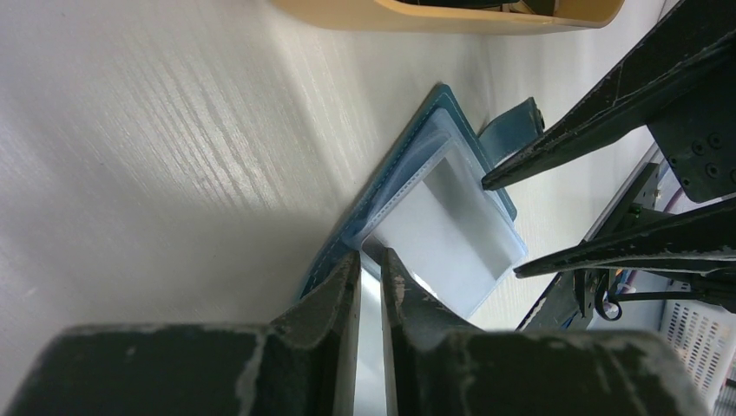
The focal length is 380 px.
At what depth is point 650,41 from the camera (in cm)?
11.4

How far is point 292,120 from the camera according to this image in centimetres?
12.3

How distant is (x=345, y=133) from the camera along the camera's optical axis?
13.8cm

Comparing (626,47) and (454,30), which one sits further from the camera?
(626,47)

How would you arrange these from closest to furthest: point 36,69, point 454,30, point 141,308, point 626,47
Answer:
point 36,69, point 141,308, point 454,30, point 626,47

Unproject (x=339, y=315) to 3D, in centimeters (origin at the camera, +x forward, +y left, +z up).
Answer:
(8.2, 0.8, -2.3)

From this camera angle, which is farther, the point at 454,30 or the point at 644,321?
the point at 644,321

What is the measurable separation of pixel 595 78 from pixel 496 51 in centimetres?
13.8

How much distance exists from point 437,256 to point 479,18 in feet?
0.325

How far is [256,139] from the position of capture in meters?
0.116

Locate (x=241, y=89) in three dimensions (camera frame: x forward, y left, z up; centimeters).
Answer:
(11.0, 3.9, 3.5)

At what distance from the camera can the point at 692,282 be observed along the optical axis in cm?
32.4

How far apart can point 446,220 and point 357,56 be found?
79 millimetres

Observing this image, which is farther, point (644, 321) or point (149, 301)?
point (644, 321)

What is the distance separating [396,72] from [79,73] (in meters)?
0.101

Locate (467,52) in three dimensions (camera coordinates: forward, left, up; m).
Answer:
(0.173, -0.043, 0.073)

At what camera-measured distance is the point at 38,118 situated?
0.082 meters

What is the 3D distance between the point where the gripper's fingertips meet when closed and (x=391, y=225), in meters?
0.015

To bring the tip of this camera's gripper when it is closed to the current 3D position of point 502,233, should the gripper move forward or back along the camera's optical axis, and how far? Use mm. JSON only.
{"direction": "forward", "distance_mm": 50}

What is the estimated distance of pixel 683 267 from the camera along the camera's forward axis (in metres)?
0.145

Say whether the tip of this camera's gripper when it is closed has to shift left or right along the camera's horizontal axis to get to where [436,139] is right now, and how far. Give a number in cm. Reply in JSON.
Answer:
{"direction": "right", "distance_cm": 2.8}

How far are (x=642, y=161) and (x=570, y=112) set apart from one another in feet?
1.164

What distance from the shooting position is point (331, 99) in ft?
0.429

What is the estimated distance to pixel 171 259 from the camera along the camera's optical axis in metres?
0.107

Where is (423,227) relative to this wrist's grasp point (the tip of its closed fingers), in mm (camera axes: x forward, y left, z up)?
(12, -23, 11)

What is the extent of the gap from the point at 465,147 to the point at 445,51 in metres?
0.043

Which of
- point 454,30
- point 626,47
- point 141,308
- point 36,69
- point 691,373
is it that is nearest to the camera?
point 36,69
